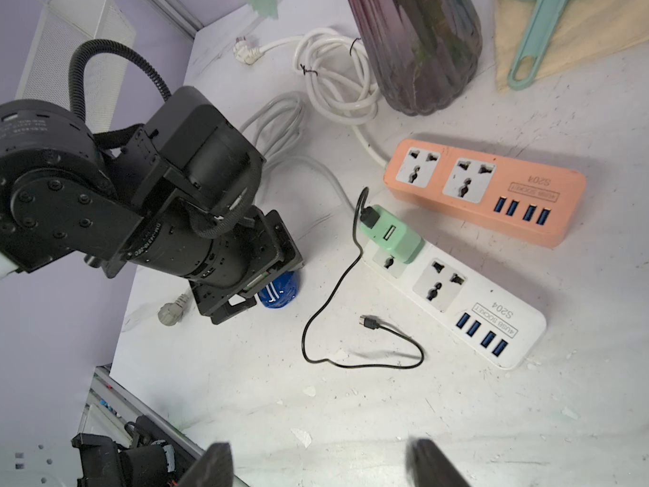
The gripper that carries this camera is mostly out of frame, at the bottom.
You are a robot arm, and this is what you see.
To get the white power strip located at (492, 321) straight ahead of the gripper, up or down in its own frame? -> Down.
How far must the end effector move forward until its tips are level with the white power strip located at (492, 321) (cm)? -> 14.6 cm.
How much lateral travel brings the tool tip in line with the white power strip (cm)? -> 13.5 cm to the right.
